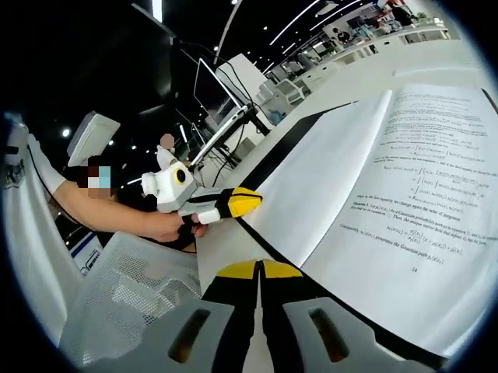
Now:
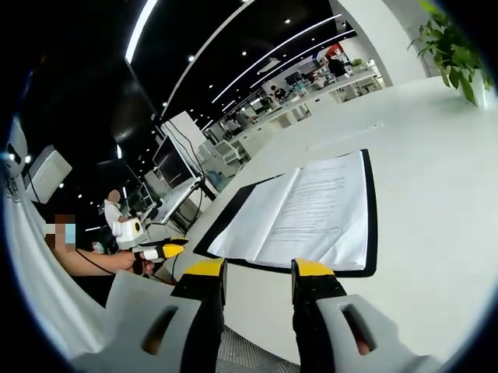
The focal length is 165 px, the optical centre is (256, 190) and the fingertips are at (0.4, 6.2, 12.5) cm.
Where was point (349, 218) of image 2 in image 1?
out of view
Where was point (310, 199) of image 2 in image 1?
[435, 137]
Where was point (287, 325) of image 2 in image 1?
out of view
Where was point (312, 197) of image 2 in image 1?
[435, 136]
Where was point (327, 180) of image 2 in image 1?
[452, 114]
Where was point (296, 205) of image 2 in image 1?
[405, 144]
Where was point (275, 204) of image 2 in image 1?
[360, 139]
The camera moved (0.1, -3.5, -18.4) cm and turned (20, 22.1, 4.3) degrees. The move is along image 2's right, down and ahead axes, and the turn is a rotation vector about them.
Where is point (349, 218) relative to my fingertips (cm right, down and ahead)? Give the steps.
Same point in image 1: out of view, so can't triangulate
Depth ~ 21.6 cm
Right of the camera ~ 14.1 cm
Down from the camera ~ 4.3 cm
From the fingertips = (right, down, depth) - fingertips = (14.1, 4.3, 21.6) - (0.4, 6.2, 12.5) = (13.7, -1.9, 9.1) cm
Is that point where the fingertips would close? no
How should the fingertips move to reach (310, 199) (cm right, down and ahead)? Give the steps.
Same point in image 1: (435, 137)
Lens distortion: too large to triangulate
Depth ~ 31.5 cm
Right of the camera ~ 10.9 cm
Down from the camera ~ 1.8 cm
From the fingertips = (right, down, depth) - fingertips = (10.9, 1.8, 31.5) - (0.4, 6.2, 12.5) = (10.5, -4.4, 19.0) cm
Is that point where the fingertips would close? no
